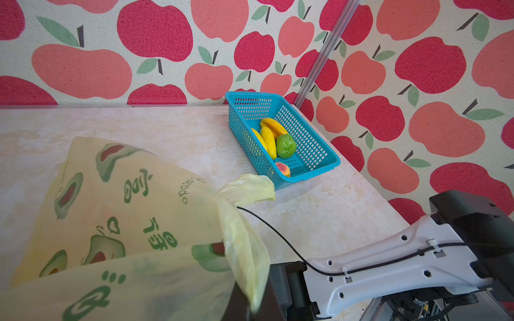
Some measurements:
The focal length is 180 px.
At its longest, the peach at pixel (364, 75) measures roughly 17.9 centimeters.
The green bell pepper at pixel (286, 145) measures 6.4 centimeters across.
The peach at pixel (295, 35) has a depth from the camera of 72.0 centimeters.
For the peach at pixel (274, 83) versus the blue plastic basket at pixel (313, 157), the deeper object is the peach.
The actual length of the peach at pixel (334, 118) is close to 18.1 centimeters.
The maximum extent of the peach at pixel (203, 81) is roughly 17.6 centimeters.
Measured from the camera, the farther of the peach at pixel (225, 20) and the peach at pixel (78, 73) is the peach at pixel (225, 20).
